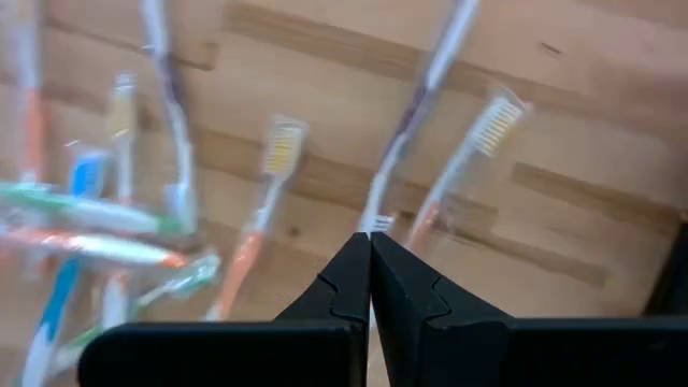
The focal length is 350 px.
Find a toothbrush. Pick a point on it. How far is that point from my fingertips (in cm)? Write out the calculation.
Where the fingertips would meet: at (376, 251), depth ≈ 10.9 cm
Toothbrush: at (505, 111), depth ≈ 19.1 cm
Ahead = object depth − fingertip depth = 19.1 − 10.9 = 8.2 cm
Right of the fingertips ≈ 7.9 cm
Down from the fingertips ≈ -6.2 cm
Total distance = √(ahead² + right² + down²) = √(8.2² + 7.9² + (-6.2)²) = 13.0 cm
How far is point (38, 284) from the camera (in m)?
0.236
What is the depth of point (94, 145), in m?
0.219
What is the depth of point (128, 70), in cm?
21.1
